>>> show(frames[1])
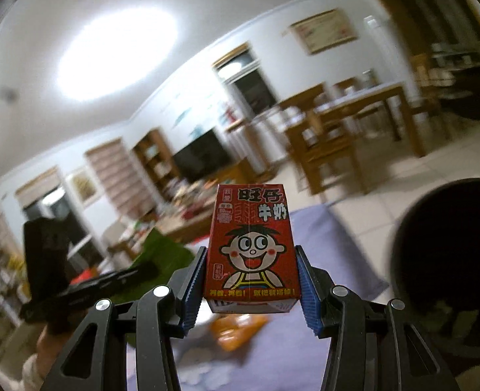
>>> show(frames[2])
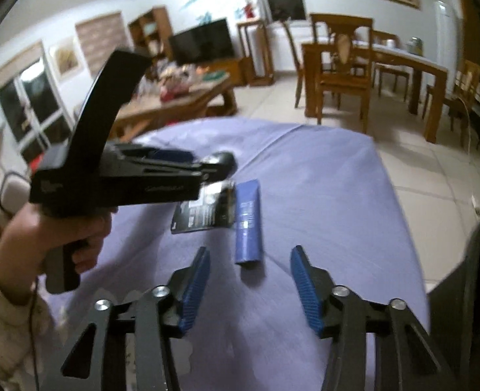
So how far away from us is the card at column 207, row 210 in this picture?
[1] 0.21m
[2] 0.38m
[1]
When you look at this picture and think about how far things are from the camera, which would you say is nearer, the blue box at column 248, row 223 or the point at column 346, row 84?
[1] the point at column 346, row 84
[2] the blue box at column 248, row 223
[2]
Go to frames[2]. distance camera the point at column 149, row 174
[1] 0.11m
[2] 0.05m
[1]
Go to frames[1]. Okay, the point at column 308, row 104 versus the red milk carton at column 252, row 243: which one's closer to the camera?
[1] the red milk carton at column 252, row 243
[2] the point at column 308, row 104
[1]
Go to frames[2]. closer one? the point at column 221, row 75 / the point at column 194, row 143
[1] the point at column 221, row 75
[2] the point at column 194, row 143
[2]
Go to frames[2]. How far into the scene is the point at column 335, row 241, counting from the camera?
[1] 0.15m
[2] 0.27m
[1]
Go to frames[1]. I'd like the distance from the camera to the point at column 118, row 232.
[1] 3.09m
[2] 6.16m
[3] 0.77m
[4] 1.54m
[1]
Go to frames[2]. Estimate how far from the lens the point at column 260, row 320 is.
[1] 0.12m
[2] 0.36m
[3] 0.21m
[1]
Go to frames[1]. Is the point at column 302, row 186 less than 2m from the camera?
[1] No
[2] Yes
[1]
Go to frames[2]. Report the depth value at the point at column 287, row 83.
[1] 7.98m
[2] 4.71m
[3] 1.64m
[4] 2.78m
[4]
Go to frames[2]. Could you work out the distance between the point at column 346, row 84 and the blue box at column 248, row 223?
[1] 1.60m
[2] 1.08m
[1]
